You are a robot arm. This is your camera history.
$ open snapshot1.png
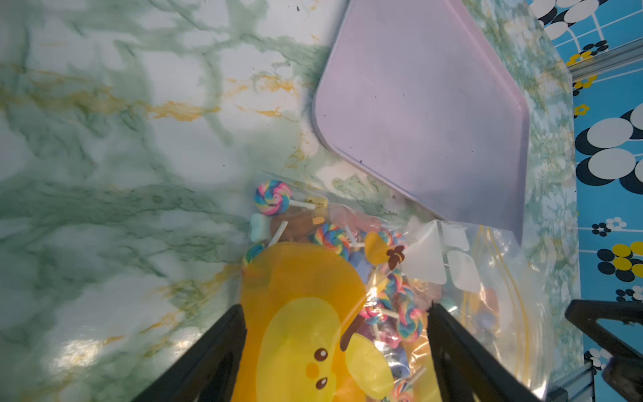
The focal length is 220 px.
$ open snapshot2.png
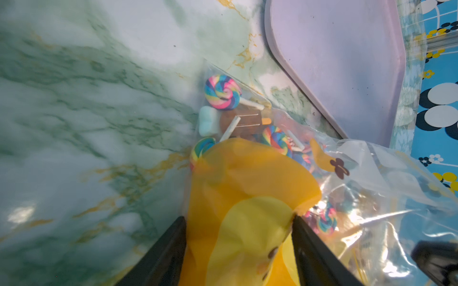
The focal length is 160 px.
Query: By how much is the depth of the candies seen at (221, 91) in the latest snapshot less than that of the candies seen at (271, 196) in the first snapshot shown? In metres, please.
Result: 0.051 m
